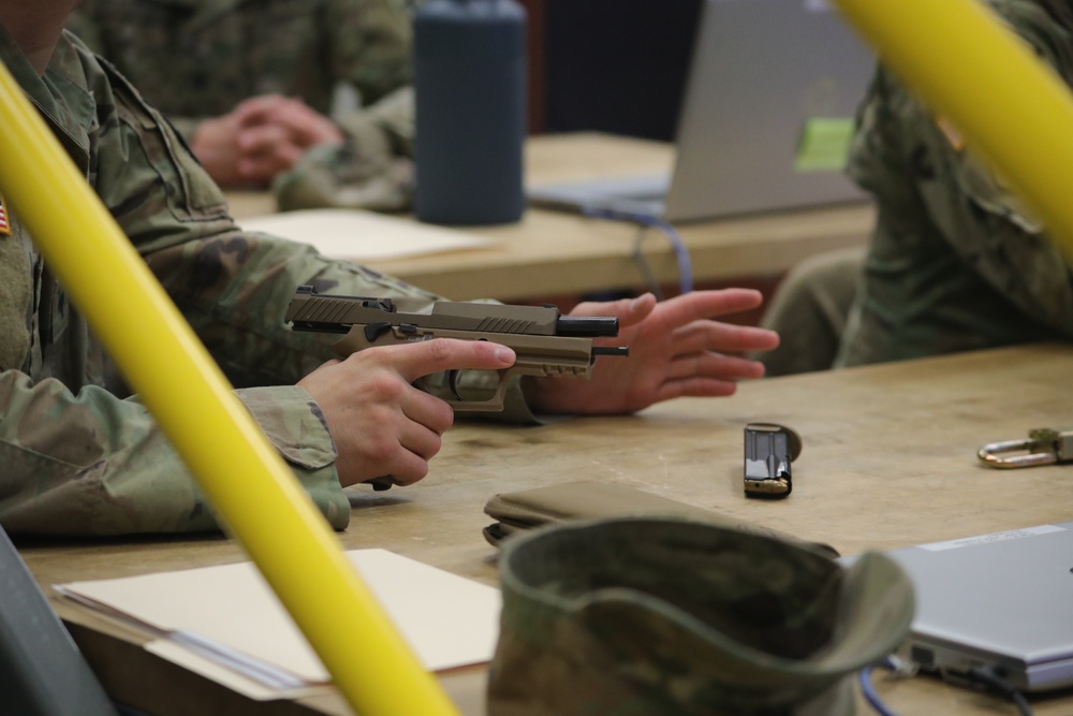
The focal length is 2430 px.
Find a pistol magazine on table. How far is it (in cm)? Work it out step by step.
Position in the image: (769, 459)
Opposite edges: (766, 496), (773, 423)
Span in the image = sqrt((773 - 766)**2 + (496 - 423)**2) = 73 px
Physical span ~ 5.0 cm
Depth = focal length * physical span / span in the image = 2430 * 5.0 / 73 = 166.4 cm
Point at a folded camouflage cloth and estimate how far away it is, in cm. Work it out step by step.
Position in the image: (603, 506)
Opposite edges: (487, 502), (835, 551)
Span in the image = sqrt((835 - 487)**2 + (551 - 502)**2) = 351 px
Physical span ~ 21.7 cm
Depth = focal length * physical span / span in the image = 2430 * 21.7 / 351 = 150.2 cm
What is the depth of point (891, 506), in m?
1.614
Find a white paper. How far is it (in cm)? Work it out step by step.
Position in the image: (272, 630)
Opposite edges: (56, 585), (497, 620)
Span in the image = sqrt((497 - 56)**2 + (620 - 585)**2) = 442 px
Physical span ~ 25.6 cm
Depth = focal length * physical span / span in the image = 2430 * 25.6 / 442 = 140.7 cm
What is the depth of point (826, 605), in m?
1.183
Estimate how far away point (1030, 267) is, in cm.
223.1
